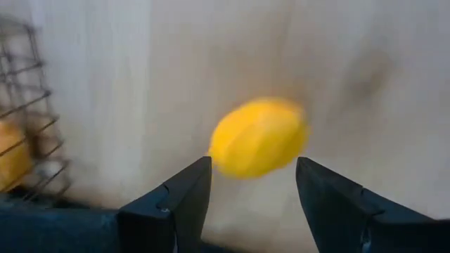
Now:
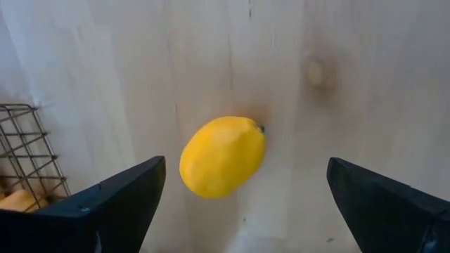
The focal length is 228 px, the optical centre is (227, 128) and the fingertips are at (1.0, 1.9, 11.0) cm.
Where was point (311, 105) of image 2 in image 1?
[350, 92]
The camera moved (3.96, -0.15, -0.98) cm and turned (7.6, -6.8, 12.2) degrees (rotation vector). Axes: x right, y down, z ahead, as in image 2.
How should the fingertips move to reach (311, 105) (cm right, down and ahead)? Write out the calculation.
Match in image 1: (350, 92)
Lens distortion: small
With the camera's turn undone = (350, 92) rotated by (-7.6, 6.8, -12.2) degrees = (376, 92)
Disparity in x = 376 − 311 = 65 px
Pixels from centre = 376 − 227 = 149 px
Depth = (focal length × move right − pixels from centre × move ahead) / disparity = (228 × 3.96 − 149 × (-0.98)) / 65 = (902.88 − (-146.02)) / 65 = 1048.9 / 65 = 16.1 cm
Right of the camera = (x − centre x) × depth / focal length = (311 − 227) × 16.1 / 228 = 5.9 cm
Down from the camera = (y − centre y) × depth / focal length = (105 − 128) × 16.1 / 228 = -1.6 cm
Offset = (right, down, depth) − fingertips = (5.9, -1.6, 16.1) − (1.0, 1.9, 11.0) = (4.9, -3.5, 5.1) cm
Between the fingers? no
